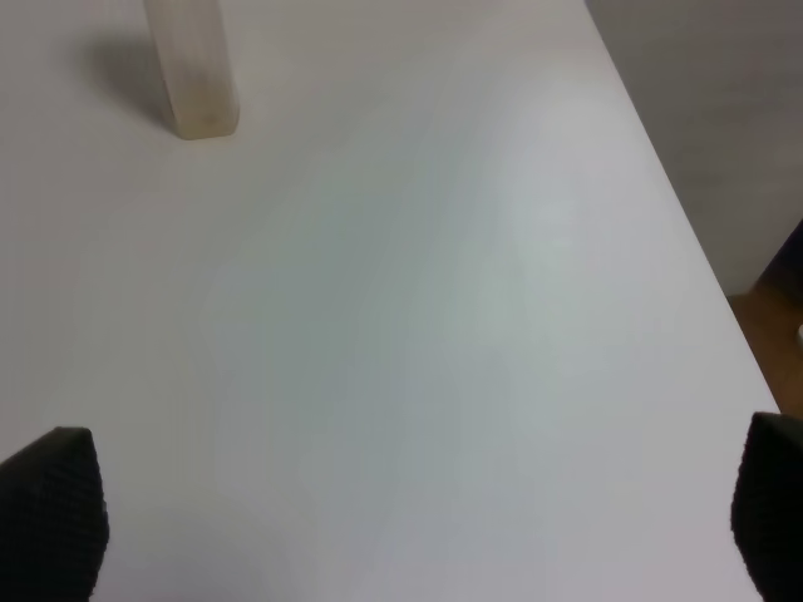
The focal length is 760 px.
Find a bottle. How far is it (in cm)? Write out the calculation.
Position in the image: (188, 34)
Opposite edges: (162, 72), (228, 59)
Apparent size = sqrt((228 - 162)**2 + (72 - 59)**2) = 67 px
Actual size ~ 4.0 cm
Distance = focal length * actual size / apparent size = 760 * 4.0 / 67 = 45.4 cm
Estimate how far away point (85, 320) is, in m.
0.396
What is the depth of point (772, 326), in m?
1.421
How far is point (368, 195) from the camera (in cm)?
47.4
